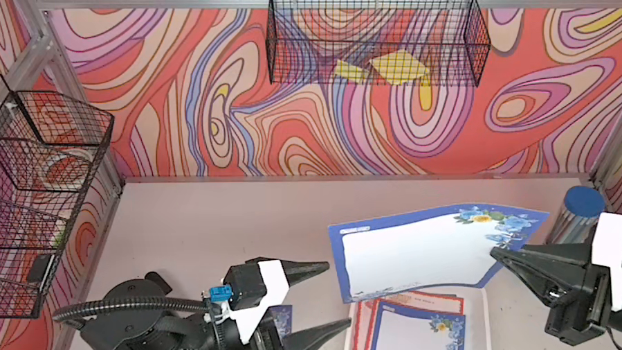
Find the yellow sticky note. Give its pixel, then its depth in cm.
(397, 66), 92.6 cm
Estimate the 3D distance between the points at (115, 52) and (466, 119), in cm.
75.8
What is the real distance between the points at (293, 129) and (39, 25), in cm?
52.5
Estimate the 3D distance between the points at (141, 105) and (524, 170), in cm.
92.4
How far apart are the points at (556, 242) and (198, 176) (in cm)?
83.2
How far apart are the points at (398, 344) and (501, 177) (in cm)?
54.5
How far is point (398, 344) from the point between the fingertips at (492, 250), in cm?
50.4
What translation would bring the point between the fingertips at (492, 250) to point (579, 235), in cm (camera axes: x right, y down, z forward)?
30.5, -0.7, 46.6
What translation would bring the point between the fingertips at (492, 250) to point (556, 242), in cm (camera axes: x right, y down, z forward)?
28.3, 0.7, 51.3
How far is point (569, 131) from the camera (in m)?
1.179
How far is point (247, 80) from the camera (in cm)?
106.9
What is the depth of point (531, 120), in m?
1.160
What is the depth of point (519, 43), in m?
1.016
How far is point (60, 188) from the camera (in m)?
0.838
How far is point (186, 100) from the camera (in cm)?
110.4
